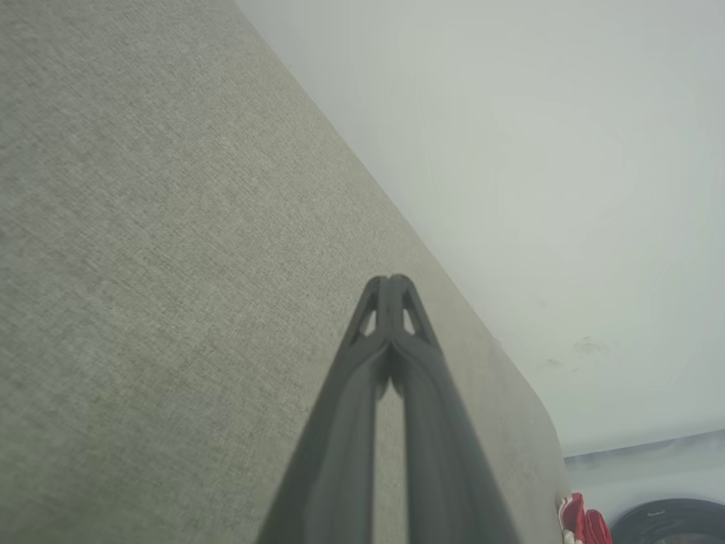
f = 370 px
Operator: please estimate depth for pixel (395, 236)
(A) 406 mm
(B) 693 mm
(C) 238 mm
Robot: A
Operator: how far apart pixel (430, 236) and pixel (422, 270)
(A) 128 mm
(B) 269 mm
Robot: B
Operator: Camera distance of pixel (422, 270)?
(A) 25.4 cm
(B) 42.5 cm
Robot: B
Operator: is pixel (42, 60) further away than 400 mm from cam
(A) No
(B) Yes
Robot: A
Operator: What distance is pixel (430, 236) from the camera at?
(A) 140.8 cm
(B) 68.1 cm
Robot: B
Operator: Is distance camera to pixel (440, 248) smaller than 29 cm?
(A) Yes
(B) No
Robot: B
